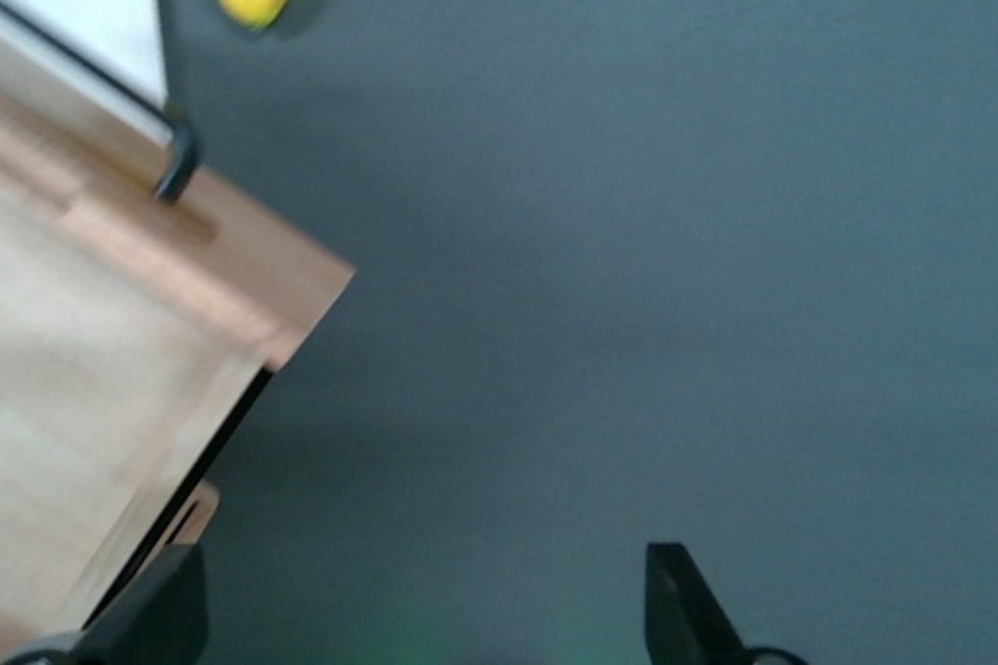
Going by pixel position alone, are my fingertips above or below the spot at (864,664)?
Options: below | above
above

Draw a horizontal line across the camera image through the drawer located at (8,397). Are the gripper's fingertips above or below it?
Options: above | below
below

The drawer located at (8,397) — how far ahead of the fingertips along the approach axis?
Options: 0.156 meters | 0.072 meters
0.156 meters

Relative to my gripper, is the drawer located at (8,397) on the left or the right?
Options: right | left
left

